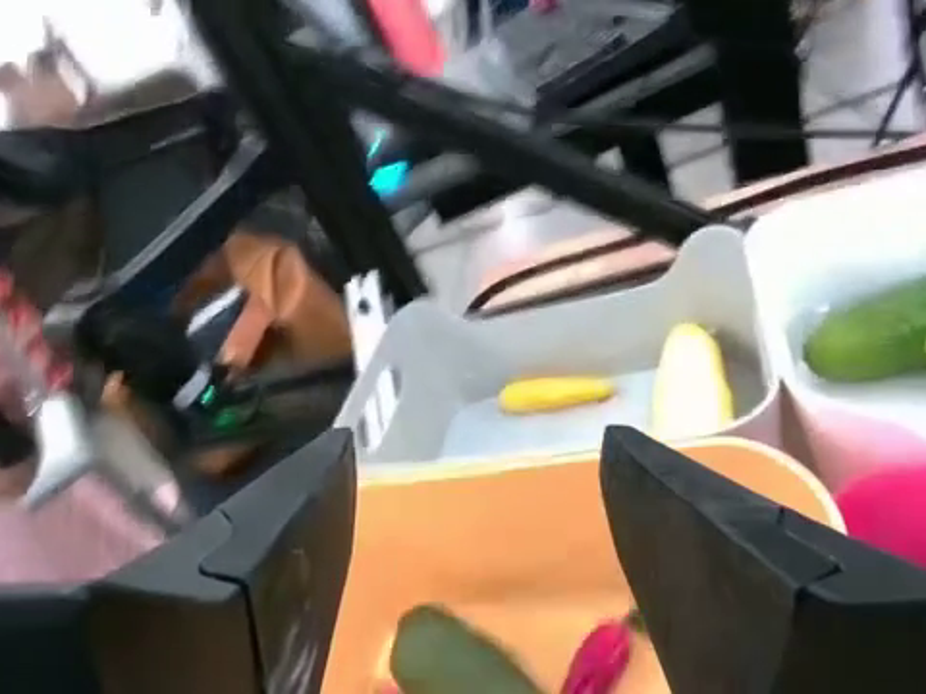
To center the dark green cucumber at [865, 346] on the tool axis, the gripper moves 18.3 centimetres right and 3.8 centimetres down.
